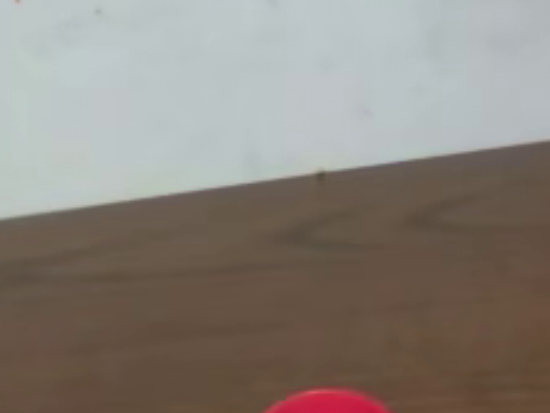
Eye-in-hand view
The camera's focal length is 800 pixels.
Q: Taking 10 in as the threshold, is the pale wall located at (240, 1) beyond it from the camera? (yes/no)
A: yes
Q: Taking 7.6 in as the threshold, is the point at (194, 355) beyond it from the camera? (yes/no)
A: yes
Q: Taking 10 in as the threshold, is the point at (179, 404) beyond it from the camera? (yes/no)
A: yes
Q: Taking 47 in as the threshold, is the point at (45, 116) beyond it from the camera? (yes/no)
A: no
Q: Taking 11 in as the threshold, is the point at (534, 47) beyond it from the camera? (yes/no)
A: yes
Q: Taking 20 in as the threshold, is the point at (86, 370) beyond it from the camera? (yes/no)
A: no
